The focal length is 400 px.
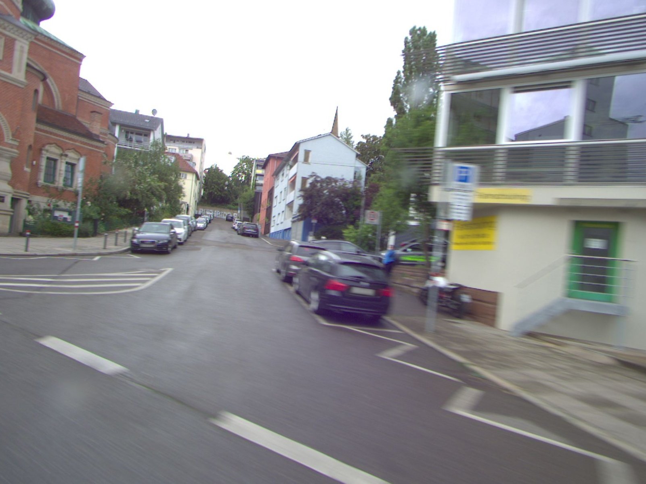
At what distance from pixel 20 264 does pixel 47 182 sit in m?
18.1

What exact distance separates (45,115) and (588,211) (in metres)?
31.1

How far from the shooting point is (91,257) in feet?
49.7

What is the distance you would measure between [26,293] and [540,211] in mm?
11341

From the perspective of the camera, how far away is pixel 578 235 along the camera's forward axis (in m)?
9.93

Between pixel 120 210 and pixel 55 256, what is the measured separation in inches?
505

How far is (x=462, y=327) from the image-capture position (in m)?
9.82

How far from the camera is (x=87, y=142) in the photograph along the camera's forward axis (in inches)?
1082

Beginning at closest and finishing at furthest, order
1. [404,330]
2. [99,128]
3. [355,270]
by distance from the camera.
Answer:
[404,330], [355,270], [99,128]

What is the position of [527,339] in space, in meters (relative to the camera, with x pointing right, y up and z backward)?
(4.68, -2.14, -9.22)

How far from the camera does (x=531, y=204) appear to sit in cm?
992

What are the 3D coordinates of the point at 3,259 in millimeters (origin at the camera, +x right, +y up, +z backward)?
(-9748, -500, -11839)

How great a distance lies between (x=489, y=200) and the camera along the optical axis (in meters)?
10.3

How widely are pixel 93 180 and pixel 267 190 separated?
43.6m

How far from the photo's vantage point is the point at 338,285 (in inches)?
339

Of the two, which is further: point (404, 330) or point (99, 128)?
point (99, 128)

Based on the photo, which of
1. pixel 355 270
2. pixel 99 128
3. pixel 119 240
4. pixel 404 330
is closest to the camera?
pixel 404 330

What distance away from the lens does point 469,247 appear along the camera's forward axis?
11.7 meters

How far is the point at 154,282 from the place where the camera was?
10368 millimetres

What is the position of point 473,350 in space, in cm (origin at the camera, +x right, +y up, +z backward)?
(283, -198, -754)

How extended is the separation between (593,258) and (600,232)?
0.63 meters

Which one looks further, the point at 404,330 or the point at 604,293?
the point at 604,293

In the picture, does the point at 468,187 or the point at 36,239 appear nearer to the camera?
the point at 468,187
